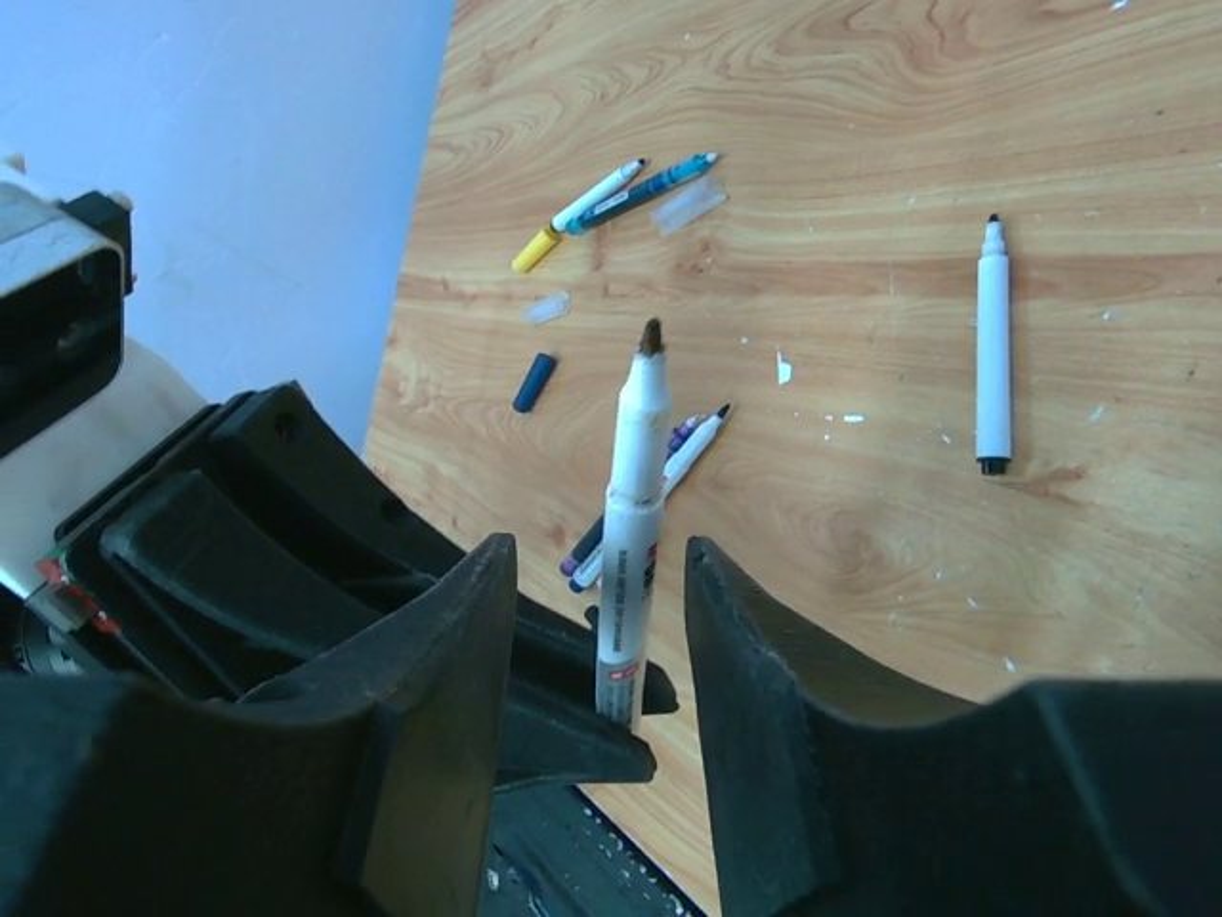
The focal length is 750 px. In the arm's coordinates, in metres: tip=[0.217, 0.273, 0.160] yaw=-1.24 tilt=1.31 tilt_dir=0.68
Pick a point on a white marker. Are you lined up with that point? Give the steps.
White marker: at (995, 453)
Spot straight below the gripper: (952, 592)
Offset right in the image ≈ 0.023 m
Offset up in the image ≈ 0.041 m
Image right, in the arm's axes = (cos(yaw), sin(yaw)) = (cos(-1.24), sin(-1.24)) = (0.325, -0.946)
Image up, in the arm's axes = (-sin(yaw), cos(yaw)) = (0.946, 0.325)
Move = offset right · image right + offset up · image up = 0.023 · (0.325, -0.946) + 0.041 · (0.946, 0.325) = (0.046, -0.008) m
Target = tip + move = (0.217, 0.273) + (0.046, -0.008) = (0.263, 0.265) m
Length of the move = √(0.046² + (-0.008)²) = 0.047 m
Lined up (within 0.02 m)? 0.047 ≥ 0.02, so no
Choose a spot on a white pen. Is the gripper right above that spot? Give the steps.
White pen: at (642, 421)
Spot straight below the gripper: (952, 592)
Offset right in the image ≈ 0.039 m, ignoring height (the point only appears left of the landing spot because of the viewpoint)
Offset up in the image ≈ 0.014 m
Image right, in the arm's axes = (cos(yaw), sin(yaw)) = (cos(-1.24), sin(-1.24)) = (0.325, -0.946)
Image up, in the arm's axes = (-sin(yaw), cos(yaw)) = (0.946, 0.325)
Move = offset right · image right + offset up · image up = 0.039 · (0.325, -0.946) + 0.014 · (0.946, 0.325) = (0.026, -0.032) m
Target = tip + move = (0.217, 0.273) + (0.026, -0.032) = (0.243, 0.241) m
Length of the move = √(0.026² + (-0.032)²) = 0.041 m
Lined up (within 0.02 m)? 0.041 ≥ 0.02, so no
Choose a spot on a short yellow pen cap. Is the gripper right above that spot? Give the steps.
Short yellow pen cap: at (545, 239)
Spot straight below the gripper: (952, 592)
Offset right in the image ≈ -0.228 m
Offset up in the image ≈ 0.233 m
Image right, in the arm's axes = (cos(yaw), sin(yaw)) = (cos(-1.24), sin(-1.24)) = (0.325, -0.946)
Image up, in the arm's axes = (-sin(yaw), cos(yaw)) = (0.946, 0.325)
Move = offset right · image right + offset up · image up = -0.228 · (0.325, -0.946) + 0.233 · (0.946, 0.325) = (0.146, 0.291) m
Target = tip + move = (0.217, 0.273) + (0.146, 0.291) = (0.363, 0.564) m
Length of the move = √(0.146² + 0.291²) = 0.326 m
Lined up (within 0.02 m)? 0.326 ≥ 0.02, so no
